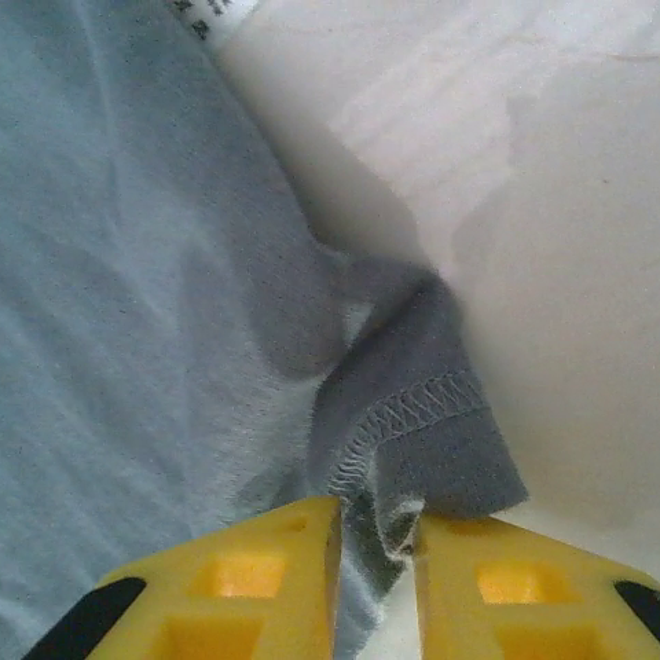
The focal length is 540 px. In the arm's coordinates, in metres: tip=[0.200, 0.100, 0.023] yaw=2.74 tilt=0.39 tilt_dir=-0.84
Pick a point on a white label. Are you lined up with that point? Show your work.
White label: pixel (205, 24)
Where the gripper would land: (377, 523)
Error right in the picture ≈ -0.035 m
Error up in the picture ≈ 0.082 m
Picture right, in the arm's axes = (cos(yaw), sin(yaw)) = (cos(2.74), sin(2.74)) = (-0.920, 0.391)
Picture up, in the arm's axes = (-sin(yaw), cos(yaw)) = (-0.391, -0.920)
Move = error right · picture right + error up · picture up = -0.035 · (-0.920, 0.391) + 0.082 · (-0.391, -0.920) = (0.000, -0.089) m
Target = tip + move = (0.200, 0.100) + (0.000, -0.089) = (0.200, 0.011) m
Length of the move = √(0.000² + (-0.089)²) = 0.089 m
Lined up (within 0.02 m)? 0.089 ≥ 0.02, so no
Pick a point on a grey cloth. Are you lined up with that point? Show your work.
Grey cloth: pixel (167, 367)
Where the gripper would land: (377, 523)
Error right in the picture ≈ -0.052 m
Error up in the picture ≈ 0.017 m
Picture right, in the arm's axes = (cos(yaw), sin(yaw)) = (cos(2.74), sin(2.74)) = (-0.920, 0.391)
Picture up, in the arm's axes = (-sin(yaw), cos(yaw)) = (-0.391, -0.920)
Move = error right · picture right + error up · picture up = -0.052 · (-0.920, 0.391) + 0.017 · (-0.391, -0.920) = (0.041, -0.036) m
Target = tip + move = (0.200, 0.100) + (0.041, -0.036) = (0.241, 0.064) m
Length of the move = √(0.041² + (-0.036)²) = 0.055 m
Lined up (within 0.02 m)? 0.055 ≥ 0.02, so no
